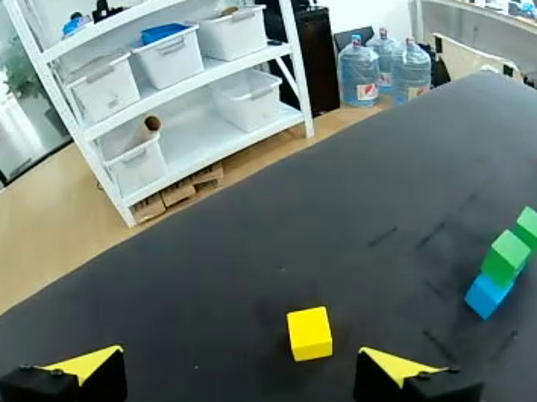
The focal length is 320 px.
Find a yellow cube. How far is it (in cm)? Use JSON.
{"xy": [310, 336], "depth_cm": 21.8}
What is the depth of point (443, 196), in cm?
30.9
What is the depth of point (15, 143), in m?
2.33
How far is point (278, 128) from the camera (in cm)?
159.2
